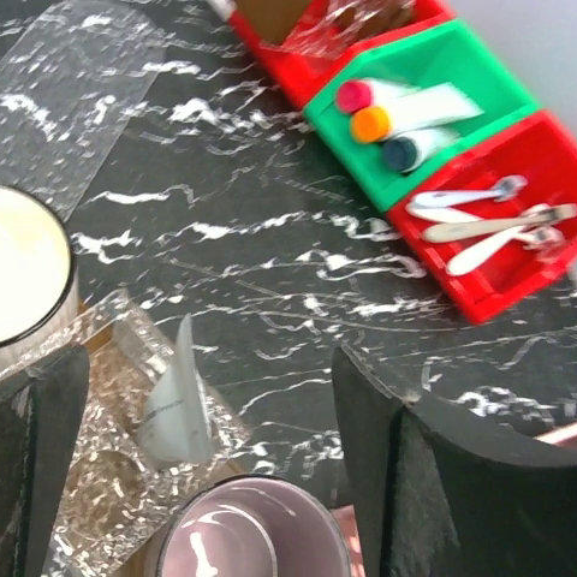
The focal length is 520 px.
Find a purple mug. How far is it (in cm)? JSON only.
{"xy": [254, 529], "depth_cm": 30.2}
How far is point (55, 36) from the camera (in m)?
0.467
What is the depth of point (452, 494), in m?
0.070
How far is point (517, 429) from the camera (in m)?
0.420
